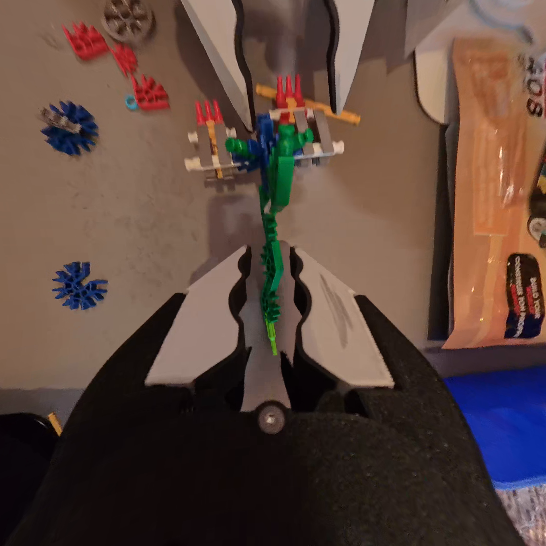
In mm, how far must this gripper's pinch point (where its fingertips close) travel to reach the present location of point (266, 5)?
201

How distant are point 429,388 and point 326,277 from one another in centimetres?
5.5

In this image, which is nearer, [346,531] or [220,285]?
[346,531]

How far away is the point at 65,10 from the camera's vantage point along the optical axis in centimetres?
17.5

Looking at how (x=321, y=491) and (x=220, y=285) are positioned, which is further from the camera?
(x=220, y=285)

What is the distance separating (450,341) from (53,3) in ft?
1.322

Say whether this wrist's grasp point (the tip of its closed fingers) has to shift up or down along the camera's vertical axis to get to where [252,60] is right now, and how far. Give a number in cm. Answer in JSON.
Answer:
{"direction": "up", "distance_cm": 15.6}

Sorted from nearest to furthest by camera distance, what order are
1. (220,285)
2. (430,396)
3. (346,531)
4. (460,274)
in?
(346,531)
(430,396)
(220,285)
(460,274)

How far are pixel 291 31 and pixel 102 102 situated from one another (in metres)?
0.161

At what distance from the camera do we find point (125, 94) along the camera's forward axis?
18.0cm

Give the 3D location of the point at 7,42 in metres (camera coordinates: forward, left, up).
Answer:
(0.174, 0.201, 0.175)

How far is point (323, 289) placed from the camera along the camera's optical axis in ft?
0.320

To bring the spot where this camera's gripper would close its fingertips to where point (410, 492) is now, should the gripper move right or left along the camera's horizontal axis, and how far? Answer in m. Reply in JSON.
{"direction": "right", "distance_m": 0.024}

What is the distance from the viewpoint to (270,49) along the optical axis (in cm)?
18.5

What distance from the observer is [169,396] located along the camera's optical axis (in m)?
0.060

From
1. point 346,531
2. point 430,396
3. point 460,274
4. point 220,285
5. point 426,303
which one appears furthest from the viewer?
point 426,303

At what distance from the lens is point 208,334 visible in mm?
77

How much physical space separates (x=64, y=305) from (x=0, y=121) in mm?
150

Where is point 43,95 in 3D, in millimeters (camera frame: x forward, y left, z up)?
(177, 178, 137)

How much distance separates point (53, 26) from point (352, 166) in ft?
0.837

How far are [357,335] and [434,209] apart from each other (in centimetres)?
17.9

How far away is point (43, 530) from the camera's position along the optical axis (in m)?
0.040

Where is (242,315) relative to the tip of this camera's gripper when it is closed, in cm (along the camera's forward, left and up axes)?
(4.1, 2.7, -5.1)

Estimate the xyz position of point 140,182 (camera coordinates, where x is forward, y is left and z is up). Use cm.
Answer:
(18.4, 10.7, 7.3)

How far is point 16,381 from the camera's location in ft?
0.607

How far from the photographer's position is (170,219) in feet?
0.612

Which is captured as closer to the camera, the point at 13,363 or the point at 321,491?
the point at 321,491
